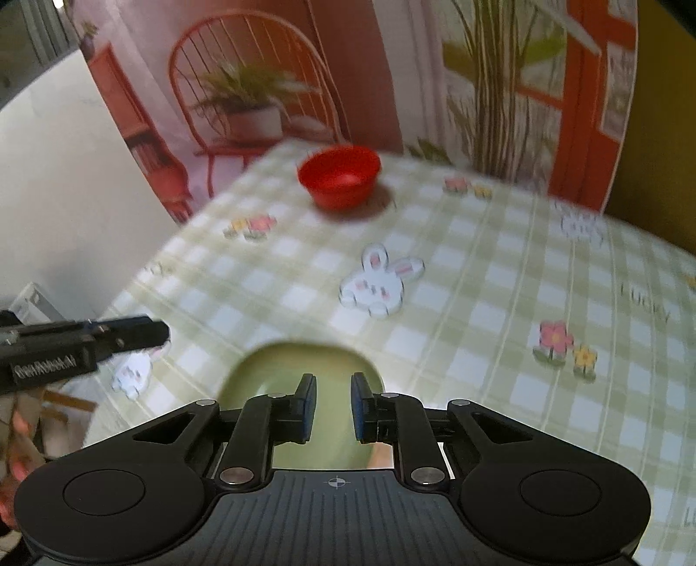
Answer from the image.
Point to the bunny-print tablecloth. (500, 305)
Let me check the distance from the potted plant at (256, 112) to the spot at (379, 425). I need it in centimetres. 74.3 cm
From the camera, how far is the spot at (214, 153), in centimetres? 79.1 cm
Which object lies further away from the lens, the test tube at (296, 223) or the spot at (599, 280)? test tube not found
